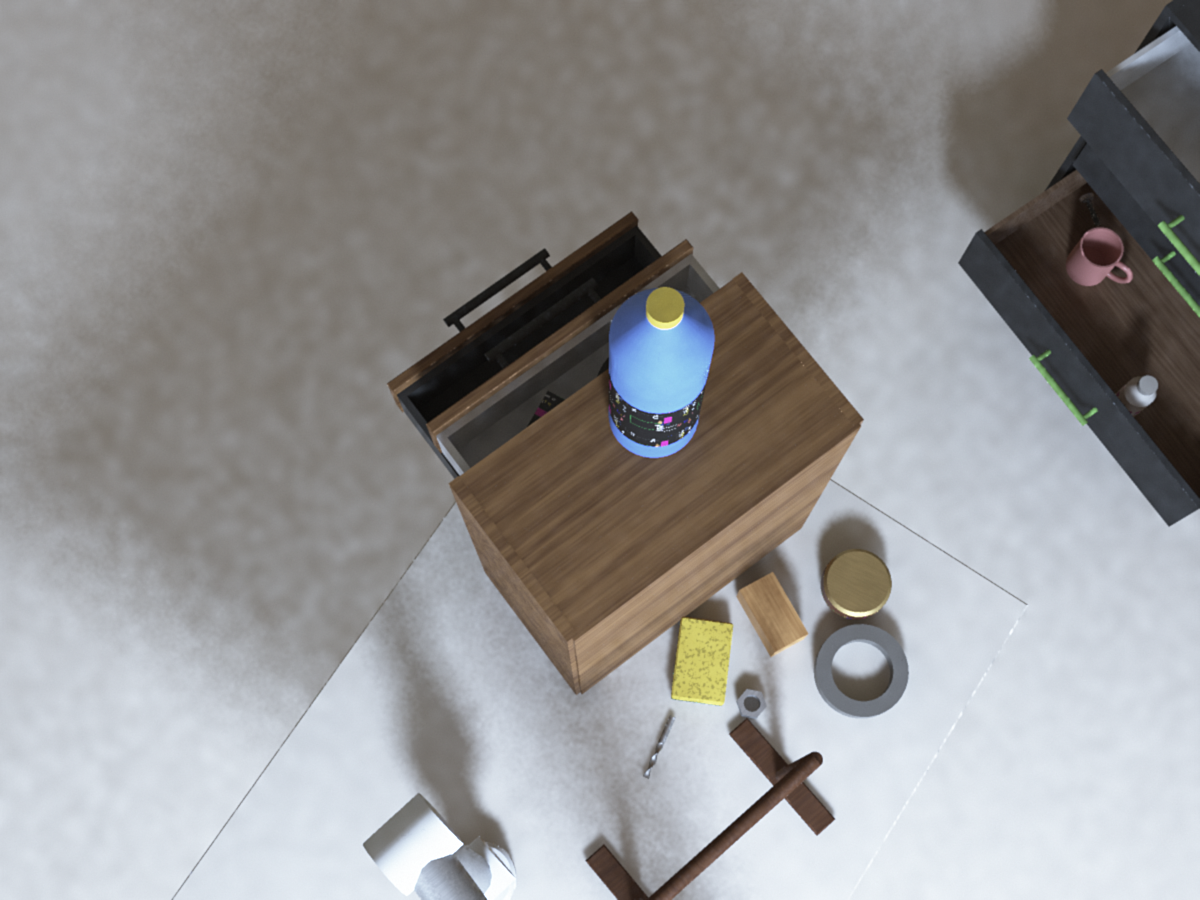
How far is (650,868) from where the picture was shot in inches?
75.09

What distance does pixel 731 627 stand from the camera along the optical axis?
1957 millimetres

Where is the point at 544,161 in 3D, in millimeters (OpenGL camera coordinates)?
(-103, 538, -2952)

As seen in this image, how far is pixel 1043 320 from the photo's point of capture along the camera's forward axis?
255.9cm

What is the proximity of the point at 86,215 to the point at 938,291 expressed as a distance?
1573 millimetres

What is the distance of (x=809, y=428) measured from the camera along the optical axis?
1543 millimetres

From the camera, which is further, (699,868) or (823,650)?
(823,650)

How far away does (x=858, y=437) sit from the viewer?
2816 mm

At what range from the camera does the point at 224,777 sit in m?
2.668

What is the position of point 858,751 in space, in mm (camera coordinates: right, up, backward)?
(317, -370, -1942)

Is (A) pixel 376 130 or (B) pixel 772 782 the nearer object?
(B) pixel 772 782

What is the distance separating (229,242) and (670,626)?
1.358 meters

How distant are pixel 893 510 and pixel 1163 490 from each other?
1.507 feet

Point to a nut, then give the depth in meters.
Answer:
[758,697], 1.942 meters

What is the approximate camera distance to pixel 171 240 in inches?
114.74

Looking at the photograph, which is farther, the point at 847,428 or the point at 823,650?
the point at 823,650

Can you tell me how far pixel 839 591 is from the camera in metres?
1.957

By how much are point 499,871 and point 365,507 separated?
1126mm
